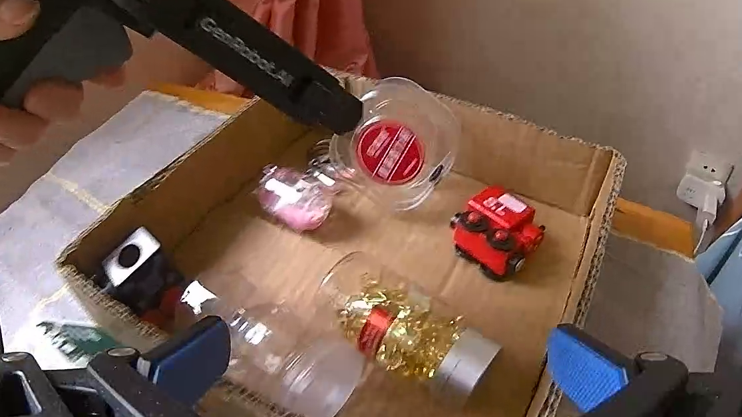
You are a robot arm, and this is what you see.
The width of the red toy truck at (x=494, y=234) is 5 cm.
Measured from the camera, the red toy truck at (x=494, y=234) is 29 cm away.
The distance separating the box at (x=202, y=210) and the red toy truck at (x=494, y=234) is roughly 19 cm.
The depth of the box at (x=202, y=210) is 32 cm.
